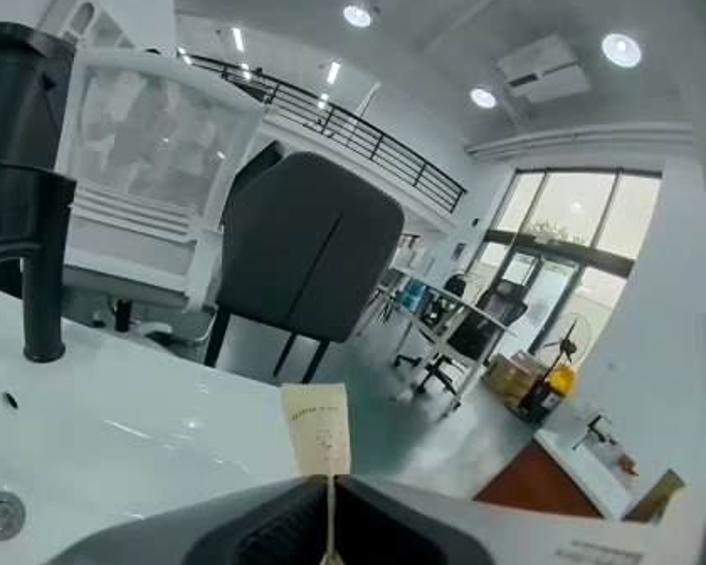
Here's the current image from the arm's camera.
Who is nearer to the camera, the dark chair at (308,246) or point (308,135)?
The dark chair at (308,246)
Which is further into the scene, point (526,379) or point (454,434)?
Point (526,379)
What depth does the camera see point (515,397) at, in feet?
8.8 feet
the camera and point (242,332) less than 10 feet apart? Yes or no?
Yes
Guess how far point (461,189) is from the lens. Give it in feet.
17.3 feet
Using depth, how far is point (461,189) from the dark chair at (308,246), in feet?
18.4 feet
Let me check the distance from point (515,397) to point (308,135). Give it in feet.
16.9 feet
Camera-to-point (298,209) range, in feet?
1.6 feet
